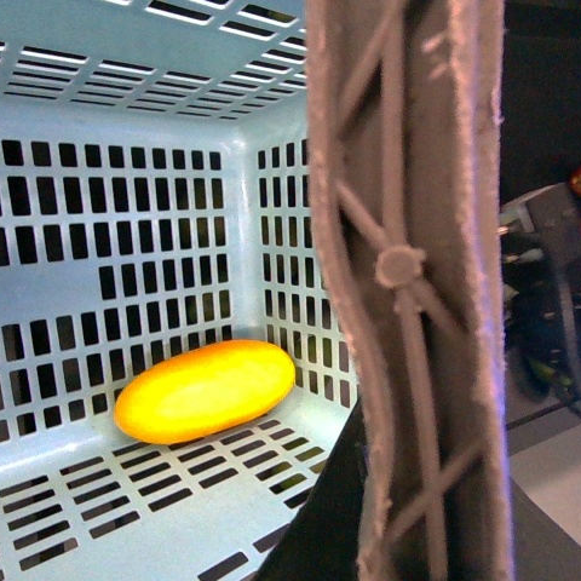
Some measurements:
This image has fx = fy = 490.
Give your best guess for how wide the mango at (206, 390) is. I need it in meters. I'd put it at 0.054 meters.
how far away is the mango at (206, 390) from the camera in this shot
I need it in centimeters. 29.7 centimeters from the camera.
